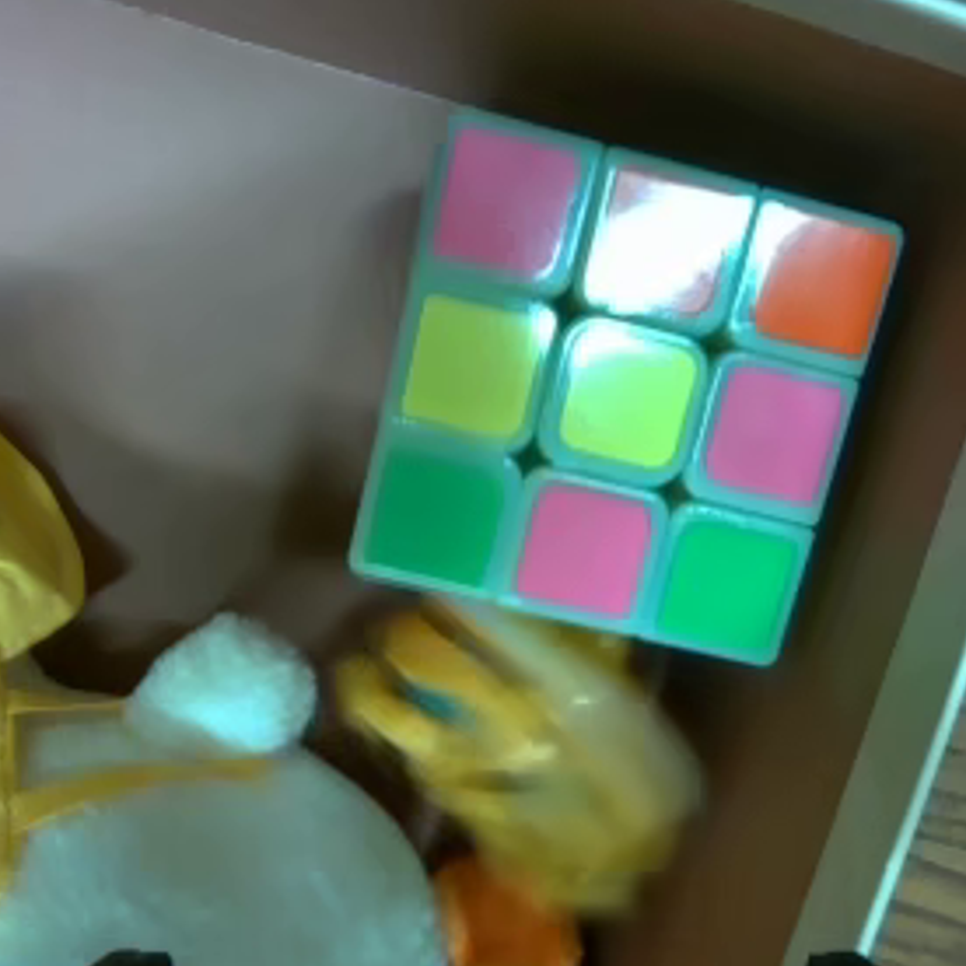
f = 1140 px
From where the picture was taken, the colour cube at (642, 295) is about 13.5 cm away.
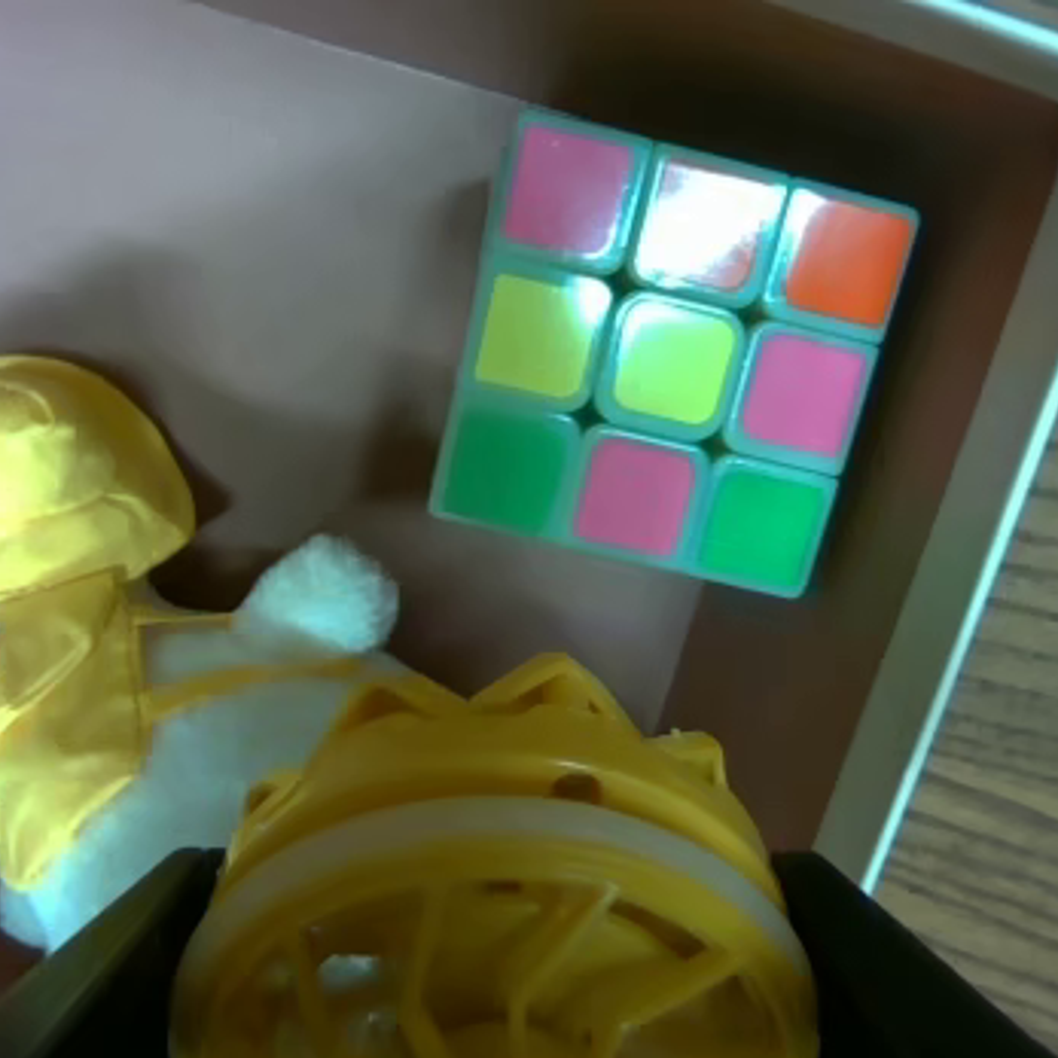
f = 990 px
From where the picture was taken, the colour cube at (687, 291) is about 13.5 cm away.
